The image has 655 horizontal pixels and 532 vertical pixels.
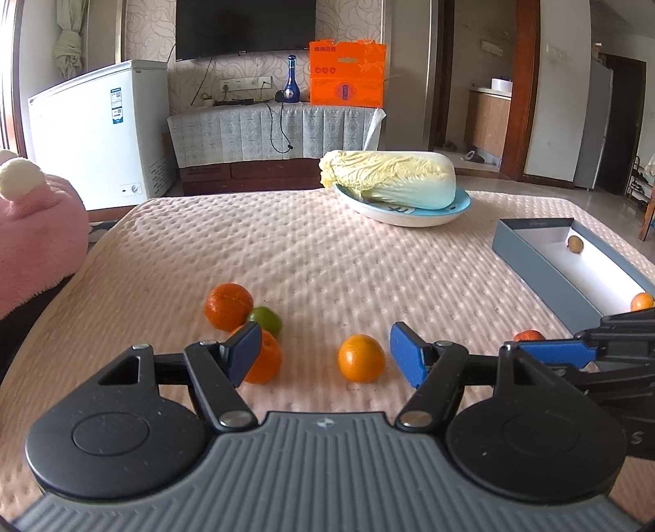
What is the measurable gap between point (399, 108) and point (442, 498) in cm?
224.9

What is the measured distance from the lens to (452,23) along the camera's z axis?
8.160 feet

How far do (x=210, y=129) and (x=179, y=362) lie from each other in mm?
1755

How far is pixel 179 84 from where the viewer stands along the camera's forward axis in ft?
5.575

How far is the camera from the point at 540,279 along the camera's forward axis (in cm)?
26.9

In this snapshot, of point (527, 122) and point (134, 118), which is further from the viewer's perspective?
point (527, 122)

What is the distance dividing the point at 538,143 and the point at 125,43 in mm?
3509

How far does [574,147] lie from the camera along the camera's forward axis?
7.180 feet

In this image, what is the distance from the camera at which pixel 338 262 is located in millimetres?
325

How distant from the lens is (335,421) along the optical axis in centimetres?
5.7

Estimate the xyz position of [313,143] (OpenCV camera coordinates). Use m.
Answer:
(-0.072, -0.643, 1.653)

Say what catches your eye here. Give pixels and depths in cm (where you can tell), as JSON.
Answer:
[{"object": "green lime", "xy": [265, 319]}, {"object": "blue plate", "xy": [409, 213]}, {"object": "orange", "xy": [642, 302]}, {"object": "grey box", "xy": [544, 269], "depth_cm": 26.1}, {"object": "cabbage", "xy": [389, 177], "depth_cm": 40.5}, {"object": "kiwi", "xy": [575, 244], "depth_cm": 34.3}]

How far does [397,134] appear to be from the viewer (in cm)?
204.5

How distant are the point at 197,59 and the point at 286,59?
621mm

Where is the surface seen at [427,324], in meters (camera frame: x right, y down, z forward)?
(0.086, 0.058, 0.247)

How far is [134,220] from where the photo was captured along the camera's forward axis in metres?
0.397

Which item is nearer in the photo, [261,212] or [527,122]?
[261,212]

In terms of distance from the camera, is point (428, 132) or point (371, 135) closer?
point (371, 135)
